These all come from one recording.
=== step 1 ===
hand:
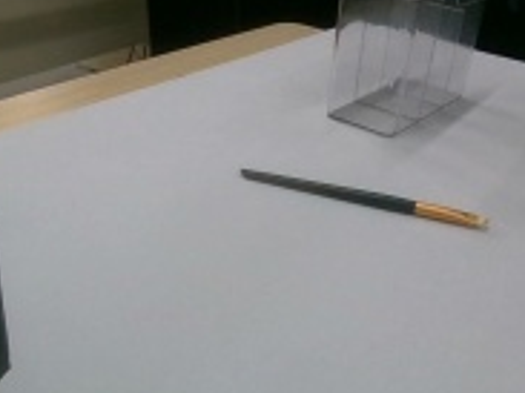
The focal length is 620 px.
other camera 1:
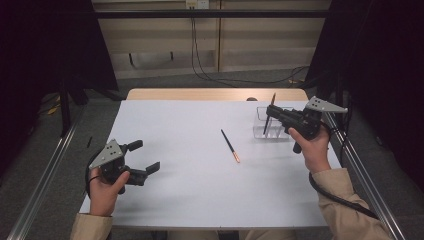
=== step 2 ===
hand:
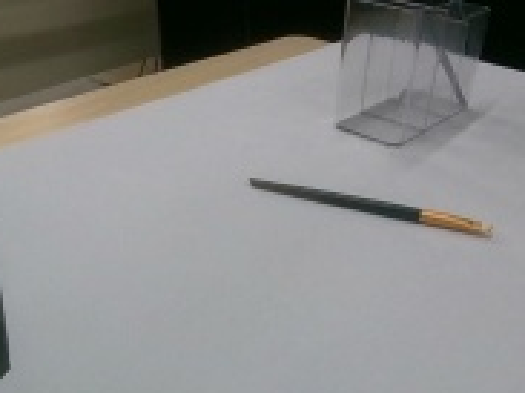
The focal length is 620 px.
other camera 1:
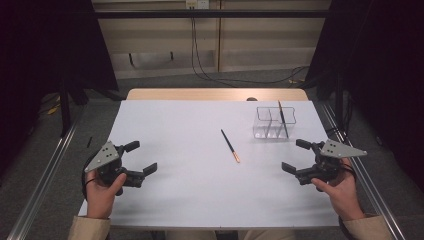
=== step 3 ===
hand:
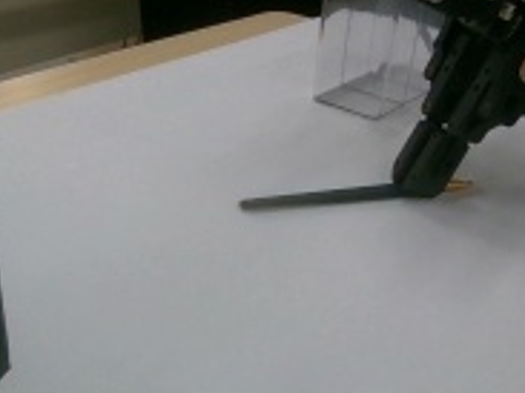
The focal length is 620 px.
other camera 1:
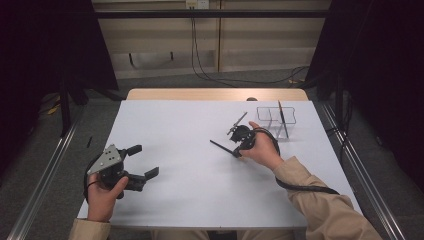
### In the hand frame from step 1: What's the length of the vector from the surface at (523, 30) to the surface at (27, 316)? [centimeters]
~97 centimetres

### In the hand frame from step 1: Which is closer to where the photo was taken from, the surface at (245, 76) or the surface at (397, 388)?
The surface at (397, 388) is closer to the camera.

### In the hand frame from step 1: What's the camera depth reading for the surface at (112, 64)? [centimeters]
Depth: 194 centimetres.

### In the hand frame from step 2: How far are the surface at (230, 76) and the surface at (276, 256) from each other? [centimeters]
Looks like 36 centimetres.

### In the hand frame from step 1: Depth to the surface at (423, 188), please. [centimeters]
The camera is 39 centimetres from the surface at (423, 188).

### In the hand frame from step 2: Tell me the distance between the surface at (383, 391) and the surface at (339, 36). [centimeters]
roughly 121 centimetres

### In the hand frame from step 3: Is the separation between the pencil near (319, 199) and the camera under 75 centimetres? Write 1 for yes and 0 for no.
1

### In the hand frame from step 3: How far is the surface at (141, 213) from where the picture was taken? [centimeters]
Close to 33 centimetres.

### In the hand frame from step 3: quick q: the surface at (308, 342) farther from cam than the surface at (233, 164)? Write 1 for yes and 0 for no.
0

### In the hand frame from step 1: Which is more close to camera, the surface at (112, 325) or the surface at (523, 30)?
The surface at (112, 325) is nearer the lens.

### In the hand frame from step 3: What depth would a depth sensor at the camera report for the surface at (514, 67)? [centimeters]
That's 31 centimetres.

